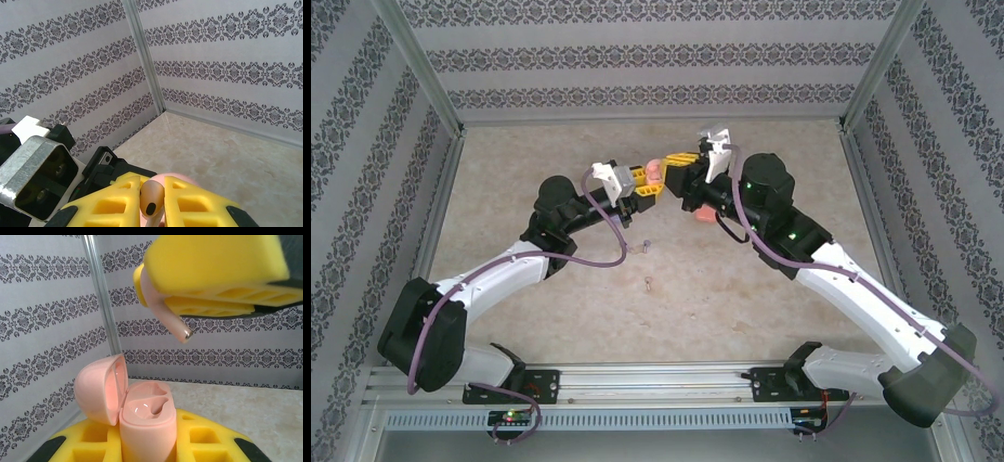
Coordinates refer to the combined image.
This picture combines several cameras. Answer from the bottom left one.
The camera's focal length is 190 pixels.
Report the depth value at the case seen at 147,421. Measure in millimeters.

Roughly 59mm.

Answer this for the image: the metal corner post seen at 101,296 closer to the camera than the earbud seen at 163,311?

No.

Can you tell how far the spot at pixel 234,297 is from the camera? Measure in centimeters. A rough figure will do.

Roughly 7cm.

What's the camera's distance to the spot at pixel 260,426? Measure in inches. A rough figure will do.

Roughly 18in.

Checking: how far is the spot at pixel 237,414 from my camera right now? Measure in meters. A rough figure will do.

Roughly 0.50m.

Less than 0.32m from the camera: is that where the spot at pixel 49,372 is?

No.

